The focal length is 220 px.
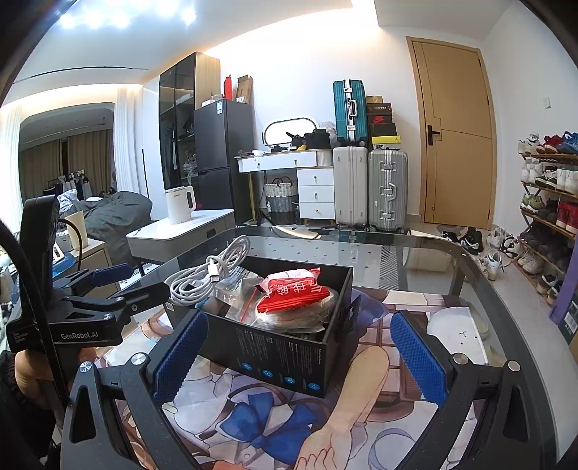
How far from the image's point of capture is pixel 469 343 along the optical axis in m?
0.188

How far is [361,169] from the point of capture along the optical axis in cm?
172.7

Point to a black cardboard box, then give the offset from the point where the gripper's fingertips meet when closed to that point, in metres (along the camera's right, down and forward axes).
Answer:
(282,354), offset (-0.014, 0.042, 0.025)

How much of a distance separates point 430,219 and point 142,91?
4.434 metres

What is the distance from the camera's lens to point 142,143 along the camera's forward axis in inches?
95.95

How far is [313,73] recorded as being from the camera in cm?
184.8

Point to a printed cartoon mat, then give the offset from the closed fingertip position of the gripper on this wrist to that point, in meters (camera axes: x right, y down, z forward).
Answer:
(260, 427), offset (-0.033, 0.107, 0.008)

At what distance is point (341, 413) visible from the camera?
147 millimetres

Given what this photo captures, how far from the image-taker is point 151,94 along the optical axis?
209.9 cm

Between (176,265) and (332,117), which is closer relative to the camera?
(176,265)

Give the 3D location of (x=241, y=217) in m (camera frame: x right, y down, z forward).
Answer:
(-0.648, -0.366, 2.395)

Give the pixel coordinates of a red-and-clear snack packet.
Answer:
(293, 293)

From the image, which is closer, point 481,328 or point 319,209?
point 481,328

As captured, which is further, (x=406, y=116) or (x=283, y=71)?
(x=283, y=71)

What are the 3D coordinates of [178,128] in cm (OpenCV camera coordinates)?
(-156.9, -158.6, 224.6)

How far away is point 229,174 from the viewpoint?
214.7cm

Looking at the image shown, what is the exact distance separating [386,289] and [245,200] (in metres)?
2.279

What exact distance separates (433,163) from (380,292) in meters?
2.200

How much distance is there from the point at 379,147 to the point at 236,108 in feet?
5.195

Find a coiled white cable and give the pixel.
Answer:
[210, 275]

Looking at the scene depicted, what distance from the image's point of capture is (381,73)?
1.627 meters
